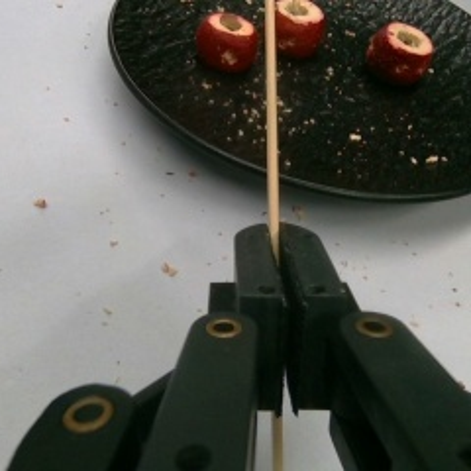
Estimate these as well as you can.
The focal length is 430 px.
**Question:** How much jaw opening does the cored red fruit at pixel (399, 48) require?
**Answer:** 3.1 cm.

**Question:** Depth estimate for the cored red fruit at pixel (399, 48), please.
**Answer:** 20.3 cm.

